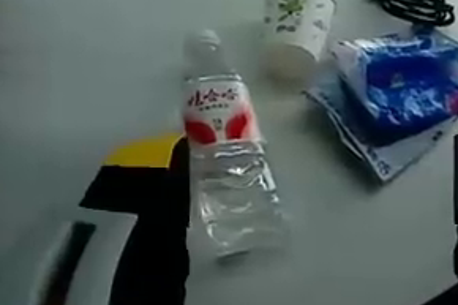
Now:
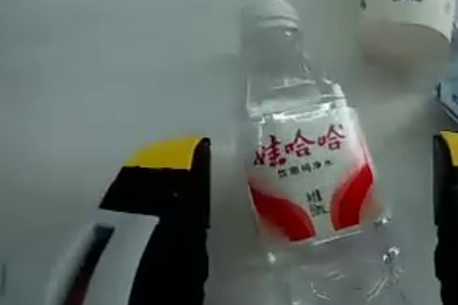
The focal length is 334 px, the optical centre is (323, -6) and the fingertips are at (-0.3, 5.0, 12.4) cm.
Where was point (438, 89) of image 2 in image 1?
[307, 89]
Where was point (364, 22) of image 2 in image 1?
[262, 48]
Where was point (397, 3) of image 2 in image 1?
[279, 34]
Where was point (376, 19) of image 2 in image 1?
[267, 44]
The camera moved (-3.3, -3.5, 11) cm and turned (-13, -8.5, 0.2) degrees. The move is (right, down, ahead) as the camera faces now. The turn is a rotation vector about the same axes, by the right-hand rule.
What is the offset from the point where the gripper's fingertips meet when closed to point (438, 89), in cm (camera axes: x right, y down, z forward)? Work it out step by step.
In image 1: (307, 89)
Lens distortion: too large to triangulate
Depth by eye: about 17.4 cm
Right of the camera: about 6.4 cm
Down from the camera: about 5.3 cm
Offset = (right, down, depth) - fingertips = (6.4, 5.3, 17.4) - (-0.3, 5.0, 12.4) = (6.7, 0.3, 5.0) cm
If I closed now, would that point be between the fingertips? no
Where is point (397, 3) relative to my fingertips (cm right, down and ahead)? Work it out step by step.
In image 1: (279, 34)
Lens distortion: small
Without the rotation = (279, 34) rotated by (13, 8.5, -0.2) degrees = (329, -42)
Parallax in x = 329 - 397 = -68 px
Pixels from centre = 329 - 323 = 6 px
Depth = (focal length * move right - pixels from centre * move ahead) / parallax = (334 * (-3.3) - 6 * 11) / (-68) = (-1102.2 - 66) / (-68) = -1168.2 / (-68) = 17.2 cm
Right of the camera = (x - centre x) * depth / focal length = (397 - 323) * 17.2 / 334 = 3.8 cm
Down from the camera = (y - centre y) * depth / focal length = (3 - (-6)) * 17.2 / 334 = 0.5 cm
Offset = (right, down, depth) - fingertips = (3.8, 0.5, 17.2) - (-0.3, 5.0, 12.4) = (4.1, -4.5, 4.8) cm
If I closed now, would that point be between the fingertips? no
